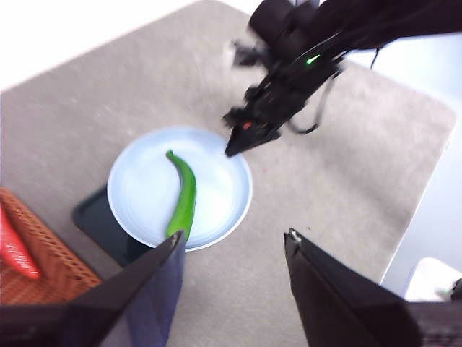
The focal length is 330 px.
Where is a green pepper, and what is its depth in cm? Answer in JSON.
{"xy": [183, 215], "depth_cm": 48.2}
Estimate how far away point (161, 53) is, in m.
0.815
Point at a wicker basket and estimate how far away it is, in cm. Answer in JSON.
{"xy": [66, 278], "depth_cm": 40.8}
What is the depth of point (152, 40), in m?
0.843
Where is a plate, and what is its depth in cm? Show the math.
Pixel: (143, 182)
Endpoints: (108, 180), (251, 195)
Size in the image = √((251 - 108)² + (195 - 180)²) = 144 px
Physical size ≈ 22.2 cm
Distance = focal length × physical size / size in the image = 330 × 22.2 / 144 = 50.9 cm
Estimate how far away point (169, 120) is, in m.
0.668
